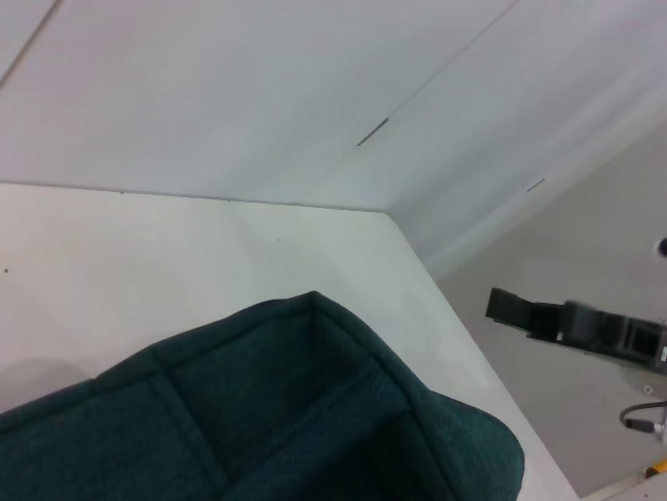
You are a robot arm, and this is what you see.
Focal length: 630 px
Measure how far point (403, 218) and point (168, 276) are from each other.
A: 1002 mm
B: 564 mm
B
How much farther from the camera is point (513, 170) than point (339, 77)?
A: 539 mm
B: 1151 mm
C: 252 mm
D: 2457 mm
A
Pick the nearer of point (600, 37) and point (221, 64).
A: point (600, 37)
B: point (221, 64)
B
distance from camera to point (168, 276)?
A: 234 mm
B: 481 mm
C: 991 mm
B
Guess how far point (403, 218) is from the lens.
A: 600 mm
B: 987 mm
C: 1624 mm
B
